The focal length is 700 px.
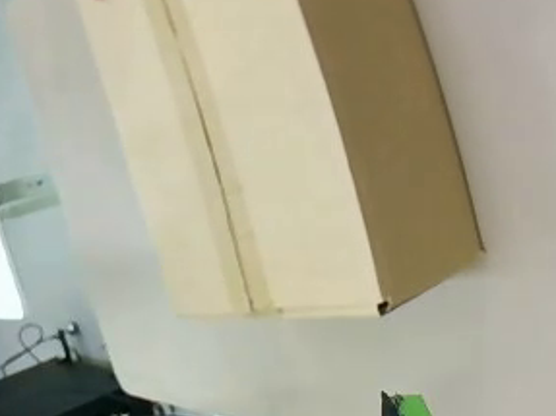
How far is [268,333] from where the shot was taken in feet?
2.227

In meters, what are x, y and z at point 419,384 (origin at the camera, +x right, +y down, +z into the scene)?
(0.114, 0.136, 0.539)

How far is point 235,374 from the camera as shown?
0.745 m

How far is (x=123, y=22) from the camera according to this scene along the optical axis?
0.525 metres

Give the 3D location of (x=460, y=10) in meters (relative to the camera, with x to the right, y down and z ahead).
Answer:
(0.117, -0.124, 0.425)

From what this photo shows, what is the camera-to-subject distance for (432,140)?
0.440m

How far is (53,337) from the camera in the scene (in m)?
3.496

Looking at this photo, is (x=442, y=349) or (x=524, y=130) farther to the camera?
(x=442, y=349)

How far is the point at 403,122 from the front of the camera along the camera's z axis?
1.390ft

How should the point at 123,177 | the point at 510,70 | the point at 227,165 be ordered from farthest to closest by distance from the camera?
the point at 123,177
the point at 227,165
the point at 510,70

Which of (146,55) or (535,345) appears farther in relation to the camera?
(146,55)

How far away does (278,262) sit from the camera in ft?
1.510

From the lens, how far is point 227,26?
0.433 m

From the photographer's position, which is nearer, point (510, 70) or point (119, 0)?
point (510, 70)

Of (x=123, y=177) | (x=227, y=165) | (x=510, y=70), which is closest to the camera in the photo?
(x=510, y=70)

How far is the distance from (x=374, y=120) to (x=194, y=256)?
0.650 ft

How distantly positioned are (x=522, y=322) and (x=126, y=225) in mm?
527

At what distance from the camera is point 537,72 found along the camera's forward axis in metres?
0.395

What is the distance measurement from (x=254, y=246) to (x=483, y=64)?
0.191 metres

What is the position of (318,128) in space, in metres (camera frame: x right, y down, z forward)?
(0.024, -0.045, 0.398)

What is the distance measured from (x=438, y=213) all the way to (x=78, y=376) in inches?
110.06

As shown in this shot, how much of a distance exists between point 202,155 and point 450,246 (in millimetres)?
181

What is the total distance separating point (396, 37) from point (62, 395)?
2662 mm
